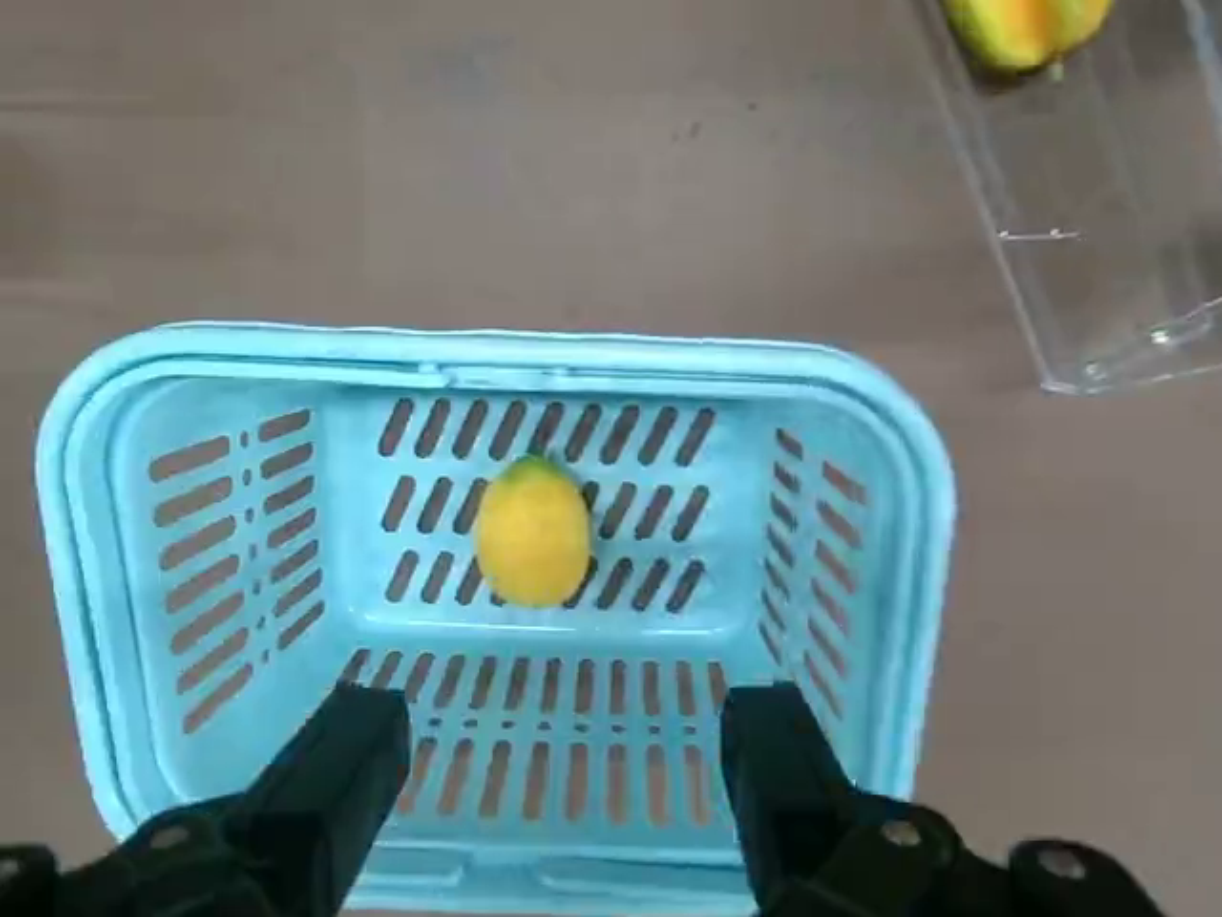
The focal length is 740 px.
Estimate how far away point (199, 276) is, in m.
0.415
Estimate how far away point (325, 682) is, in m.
0.410
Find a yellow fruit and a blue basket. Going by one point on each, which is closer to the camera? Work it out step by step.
Yellow fruit: pixel (533, 535), depth ≈ 39.1 cm
Blue basket: pixel (478, 350), depth ≈ 24.5 cm
Comparison: 24.5 < 39.1
Closer to the camera: blue basket
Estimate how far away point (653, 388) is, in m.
0.252
